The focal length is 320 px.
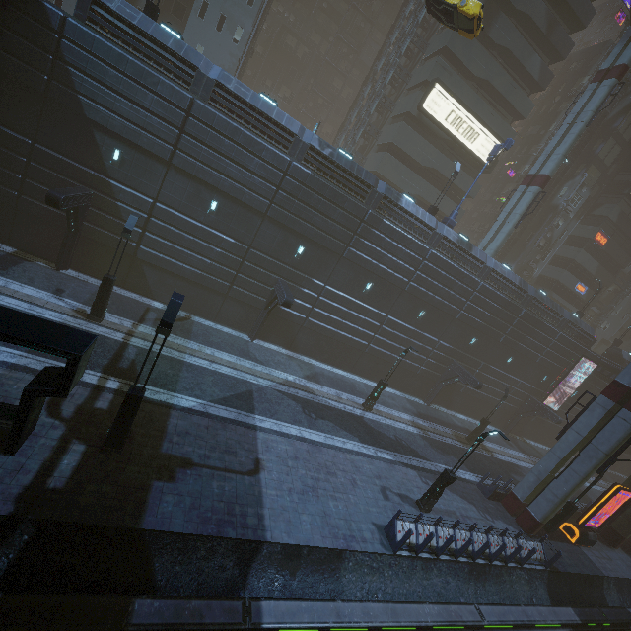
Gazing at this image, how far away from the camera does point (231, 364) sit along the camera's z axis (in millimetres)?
18656

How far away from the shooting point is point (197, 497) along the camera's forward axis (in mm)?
10469

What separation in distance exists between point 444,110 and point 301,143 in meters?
19.8

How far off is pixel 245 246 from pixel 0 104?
13325mm

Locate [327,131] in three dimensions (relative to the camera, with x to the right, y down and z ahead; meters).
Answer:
(2.17, -32.44, 55.66)

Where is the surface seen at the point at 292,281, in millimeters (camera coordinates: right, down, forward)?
(-1643, -2412, 22375)

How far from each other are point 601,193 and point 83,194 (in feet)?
181

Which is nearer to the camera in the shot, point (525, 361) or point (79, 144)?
point (79, 144)

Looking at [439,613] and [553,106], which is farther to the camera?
[553,106]

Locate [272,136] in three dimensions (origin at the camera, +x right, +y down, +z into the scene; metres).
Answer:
(-2.56, -10.69, 18.84)

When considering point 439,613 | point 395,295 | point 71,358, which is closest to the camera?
point 71,358

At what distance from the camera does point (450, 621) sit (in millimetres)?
11578

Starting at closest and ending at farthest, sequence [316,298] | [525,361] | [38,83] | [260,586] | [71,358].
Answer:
[71,358], [260,586], [38,83], [316,298], [525,361]

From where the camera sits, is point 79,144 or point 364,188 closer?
point 79,144

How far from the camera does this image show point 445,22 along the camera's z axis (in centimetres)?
1936

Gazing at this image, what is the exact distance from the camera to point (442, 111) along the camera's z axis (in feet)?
101

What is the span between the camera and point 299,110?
5131 cm

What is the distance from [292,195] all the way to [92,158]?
436 inches

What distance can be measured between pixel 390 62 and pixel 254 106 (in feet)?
82.3

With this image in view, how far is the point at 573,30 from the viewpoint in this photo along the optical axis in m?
31.9

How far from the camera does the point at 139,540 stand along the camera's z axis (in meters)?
8.84

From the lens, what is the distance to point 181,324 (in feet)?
65.1

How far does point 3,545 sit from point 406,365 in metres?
25.7
